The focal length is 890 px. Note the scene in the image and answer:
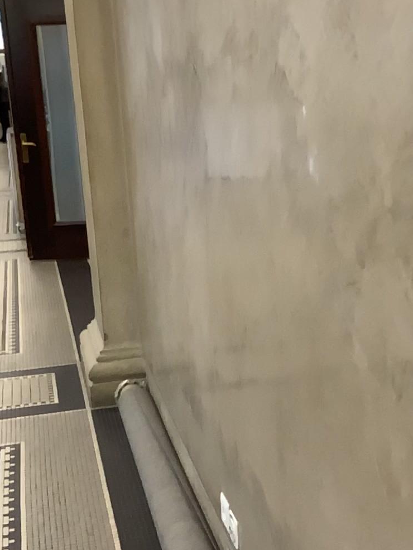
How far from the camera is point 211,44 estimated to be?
83.1 inches

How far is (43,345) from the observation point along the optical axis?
16.4 ft

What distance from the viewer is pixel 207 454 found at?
8.77ft

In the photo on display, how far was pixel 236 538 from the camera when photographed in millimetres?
2375

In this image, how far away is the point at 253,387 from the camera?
2.02 m

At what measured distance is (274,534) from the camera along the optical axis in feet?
6.43

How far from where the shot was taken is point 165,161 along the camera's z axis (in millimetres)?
2946

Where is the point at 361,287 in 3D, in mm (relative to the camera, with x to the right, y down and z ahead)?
(228, 18, 1296)

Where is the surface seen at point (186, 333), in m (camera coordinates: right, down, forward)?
(-0.06, 0.18, 2.81)

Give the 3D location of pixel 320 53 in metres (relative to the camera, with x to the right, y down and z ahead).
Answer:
(0.17, -0.34, 1.37)

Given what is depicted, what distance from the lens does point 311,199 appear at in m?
1.49

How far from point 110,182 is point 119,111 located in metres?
0.55

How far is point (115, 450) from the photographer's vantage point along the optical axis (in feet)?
12.3
